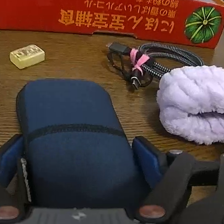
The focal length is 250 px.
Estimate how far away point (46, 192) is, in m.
0.11
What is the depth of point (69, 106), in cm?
15.8
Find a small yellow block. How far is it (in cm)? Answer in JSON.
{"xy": [26, 55], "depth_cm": 24.9}
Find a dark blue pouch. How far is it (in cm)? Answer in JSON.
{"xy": [67, 123], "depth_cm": 14.4}
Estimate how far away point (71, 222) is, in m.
0.06
